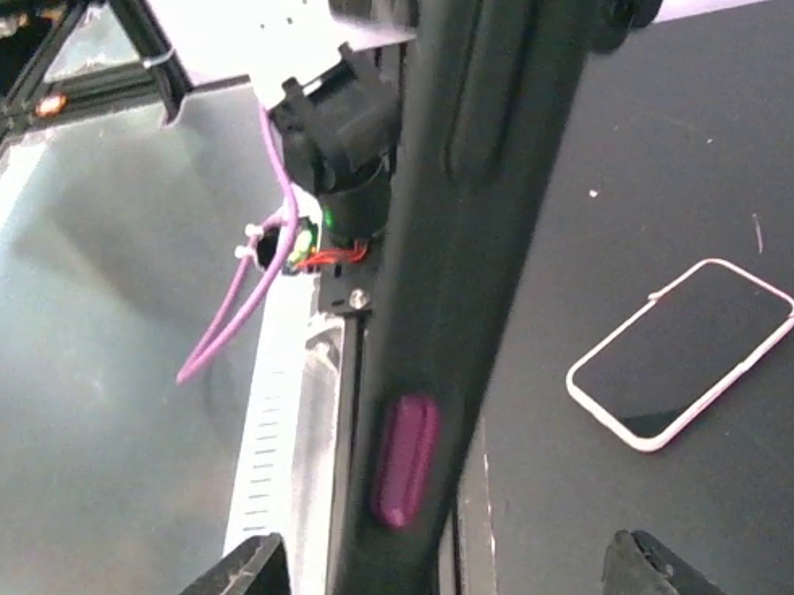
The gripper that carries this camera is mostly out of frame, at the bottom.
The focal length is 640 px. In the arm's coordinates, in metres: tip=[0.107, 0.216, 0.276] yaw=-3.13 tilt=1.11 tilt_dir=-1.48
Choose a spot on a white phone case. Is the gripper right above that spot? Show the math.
White phone case: at (647, 445)
Spot straight below the gripper: (448, 566)
Offset right in the picture ≈ 0.082 m
Offset up in the picture ≈ 0.153 m
Picture right, in the arm's axes = (cos(yaw), sin(yaw)) = (cos(-3.13), sin(-3.13)) = (-1.000, -0.012)
Picture up, in the arm's axes = (-sin(yaw), cos(yaw)) = (0.012, -1.000)
Move = offset right × picture right + offset up × picture up = 0.082 × (-1.000, -0.012) + 0.153 × (0.012, -1.000) = (-0.080, -0.154) m
Goal = tip + move = (0.107, 0.216) + (-0.080, -0.154) = (0.027, 0.062) m
Distance to move = √((-0.080)² + (-0.154)²) = 0.174 m
Lined up (within 0.02 m)? 0.174 ≥ 0.02, so no
